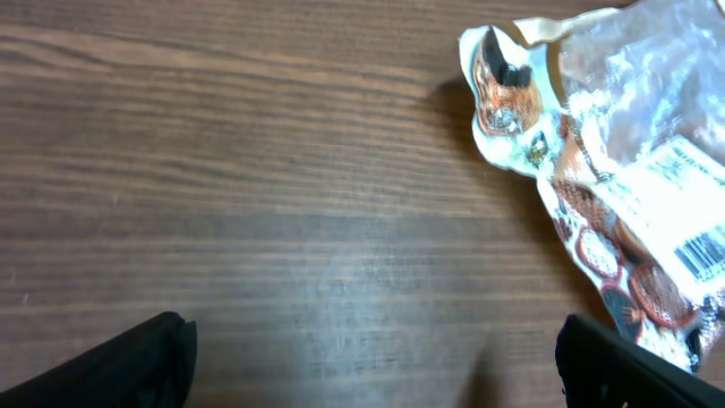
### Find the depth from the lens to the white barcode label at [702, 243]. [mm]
126 millimetres

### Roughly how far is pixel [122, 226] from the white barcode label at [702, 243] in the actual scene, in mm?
191 millimetres

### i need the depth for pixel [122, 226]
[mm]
110 millimetres

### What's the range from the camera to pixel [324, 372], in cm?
10.5 centimetres

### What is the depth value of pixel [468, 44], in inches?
5.5 inches

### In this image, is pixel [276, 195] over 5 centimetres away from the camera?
yes

